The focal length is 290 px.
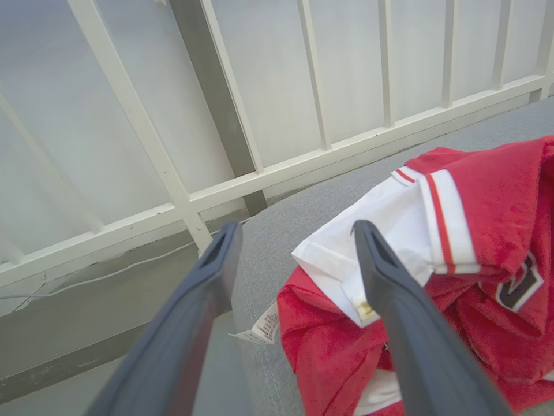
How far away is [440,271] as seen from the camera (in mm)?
132

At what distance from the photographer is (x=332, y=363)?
0.533 feet

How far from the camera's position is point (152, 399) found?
0.175ft

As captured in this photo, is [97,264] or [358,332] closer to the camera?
[358,332]

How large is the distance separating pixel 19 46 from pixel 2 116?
0.578 feet

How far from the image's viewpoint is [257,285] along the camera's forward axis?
32.0 cm

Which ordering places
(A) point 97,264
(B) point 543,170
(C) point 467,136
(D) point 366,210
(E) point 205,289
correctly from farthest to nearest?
(A) point 97,264 > (C) point 467,136 > (D) point 366,210 > (B) point 543,170 > (E) point 205,289

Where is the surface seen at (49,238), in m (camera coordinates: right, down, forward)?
(-0.702, 0.094, 0.878)

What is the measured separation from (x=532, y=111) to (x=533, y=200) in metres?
0.455

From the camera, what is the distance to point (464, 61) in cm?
77.8

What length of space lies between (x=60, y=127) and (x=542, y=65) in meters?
1.351

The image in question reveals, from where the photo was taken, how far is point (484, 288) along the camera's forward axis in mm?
140

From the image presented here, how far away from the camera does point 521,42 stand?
0.776m

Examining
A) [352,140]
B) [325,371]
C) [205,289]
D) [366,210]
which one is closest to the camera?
[205,289]

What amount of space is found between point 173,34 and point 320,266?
770mm

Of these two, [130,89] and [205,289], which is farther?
[130,89]

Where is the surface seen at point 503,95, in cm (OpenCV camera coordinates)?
(64.9, -32.2, 76.3)

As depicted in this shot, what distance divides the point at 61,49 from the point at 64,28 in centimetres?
5.0

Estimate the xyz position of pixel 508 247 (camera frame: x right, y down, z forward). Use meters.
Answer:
(0.102, 0.018, 0.118)

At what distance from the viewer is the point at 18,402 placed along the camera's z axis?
0.641m

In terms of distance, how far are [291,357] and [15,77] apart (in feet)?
2.965

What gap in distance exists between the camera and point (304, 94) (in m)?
0.857
